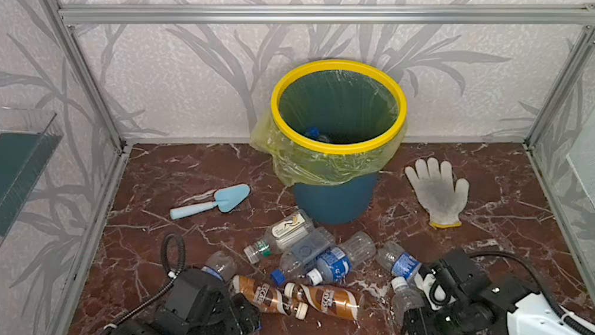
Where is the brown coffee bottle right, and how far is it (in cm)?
(341, 302), 87.3 cm
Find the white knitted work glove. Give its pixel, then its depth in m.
(444, 197), 1.105 m
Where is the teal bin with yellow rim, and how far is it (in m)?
(333, 106), 1.017 m
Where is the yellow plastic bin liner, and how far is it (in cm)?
(325, 122), 103.1 cm
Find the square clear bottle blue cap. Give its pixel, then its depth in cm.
(312, 246), 96.7 cm
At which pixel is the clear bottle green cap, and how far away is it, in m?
(260, 249), 0.974 m
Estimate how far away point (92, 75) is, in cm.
108.5
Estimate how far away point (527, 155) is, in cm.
124.4
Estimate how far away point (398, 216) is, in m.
1.081
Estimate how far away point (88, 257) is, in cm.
103.2
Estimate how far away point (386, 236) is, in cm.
104.2
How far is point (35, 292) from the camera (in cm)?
91.4
